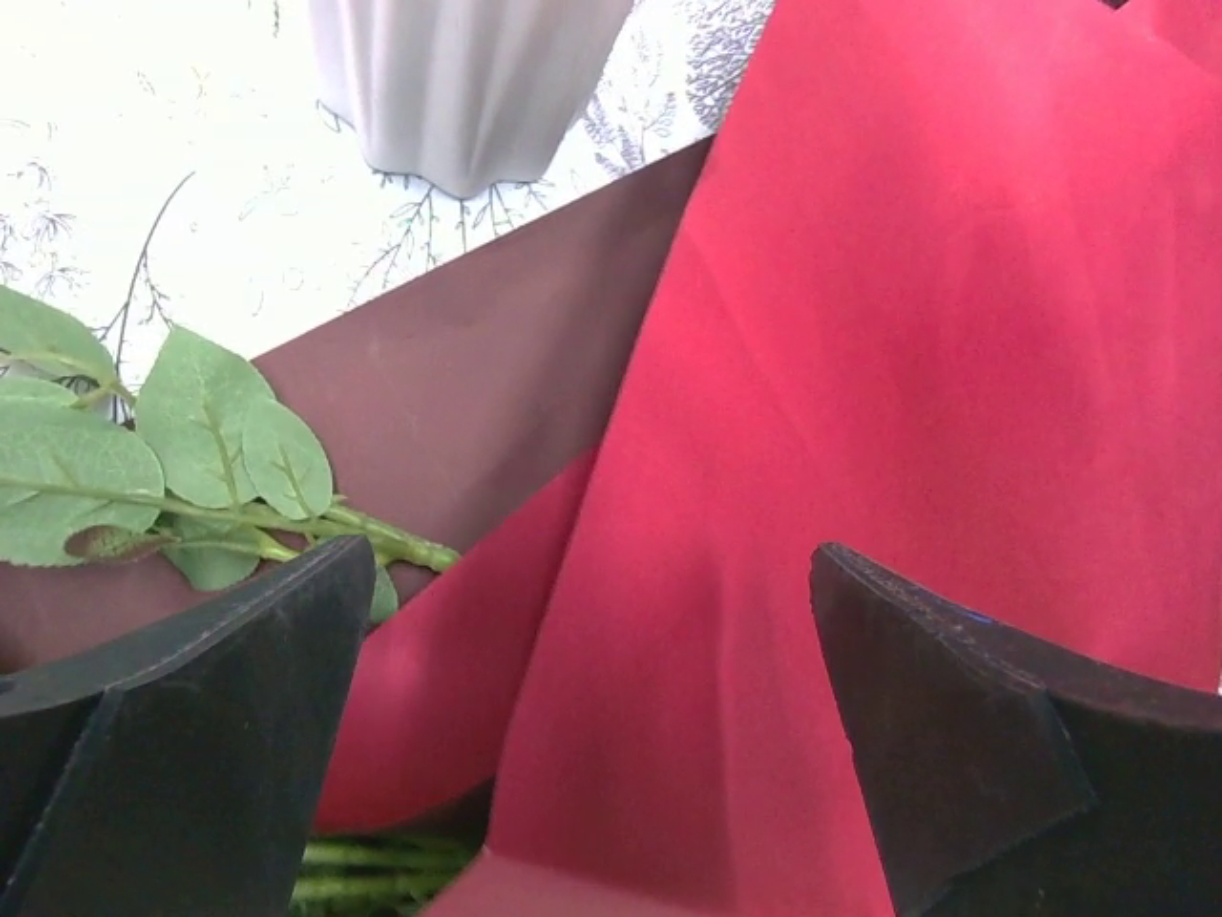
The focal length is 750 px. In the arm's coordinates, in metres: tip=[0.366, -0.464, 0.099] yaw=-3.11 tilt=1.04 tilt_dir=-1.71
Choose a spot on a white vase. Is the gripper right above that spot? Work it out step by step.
White vase: pixel (461, 94)
Spot straight below the gripper: (564, 557)
Error right in the image ≈ -0.028 m
Error up in the image ≈ 0.104 m
Image right, in the arm's axes = (cos(yaw), sin(yaw)) = (cos(-3.11), sin(-3.11)) = (-1.000, -0.032)
Image up, in the arm's axes = (-sin(yaw), cos(yaw)) = (0.032, -1.000)
Move = error right · image right + error up · image up = -0.028 · (-1.000, -0.032) + 0.104 · (0.032, -1.000) = (0.031, -0.103) m
Target = tip + move = (0.366, -0.464) + (0.031, -0.103) = (0.397, -0.567) m
Distance to move = √(0.031² + (-0.103)²) = 0.108 m
Lined up (within 0.02 m)? 0.108 ≥ 0.02, so no
